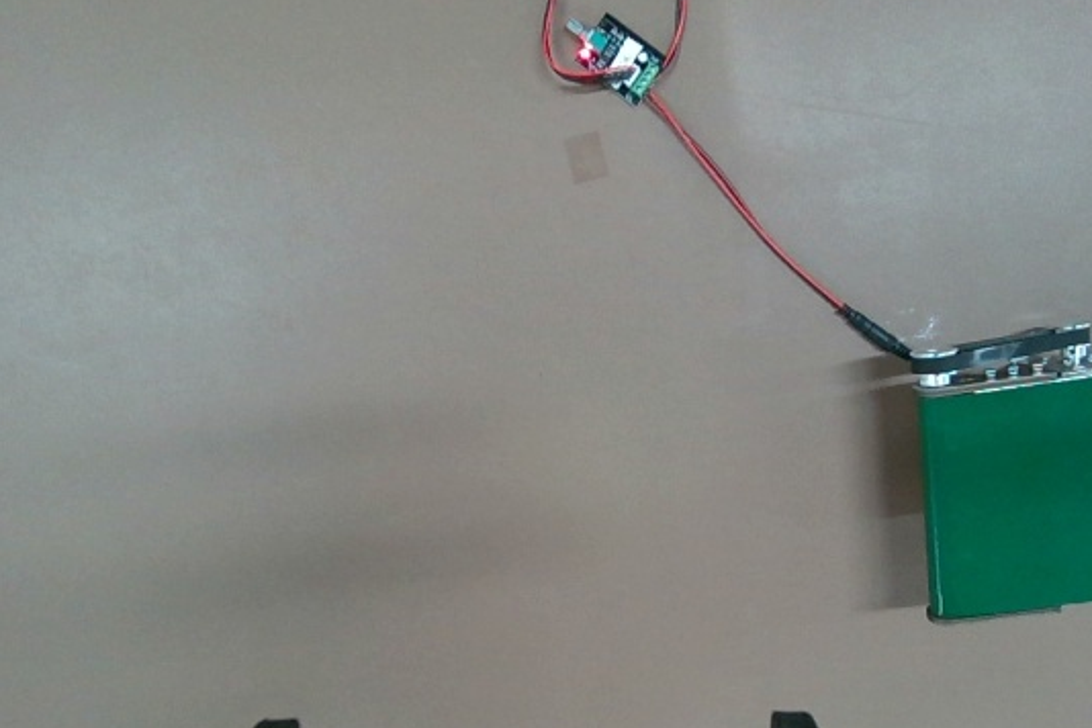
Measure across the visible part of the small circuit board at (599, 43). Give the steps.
Physical size ≈ 6.5 cm
Edge pixels: (569, 20), (651, 83)
Size in the image = √((651 - 569)² + (83 - 20)²) = 103 px
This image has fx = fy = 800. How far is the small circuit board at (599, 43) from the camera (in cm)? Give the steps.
Distance from the camera = focal length · physical size / size in the image = 800 · 6.5 / 103 = 50.5 cm
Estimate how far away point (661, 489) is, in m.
0.571
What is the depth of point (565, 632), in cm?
59.7
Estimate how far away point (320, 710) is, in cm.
61.6
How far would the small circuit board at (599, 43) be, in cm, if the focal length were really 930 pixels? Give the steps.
Distance from the camera = focal length · physical size / size in the image = 930 · 6.5 / 103 = 58.7 cm
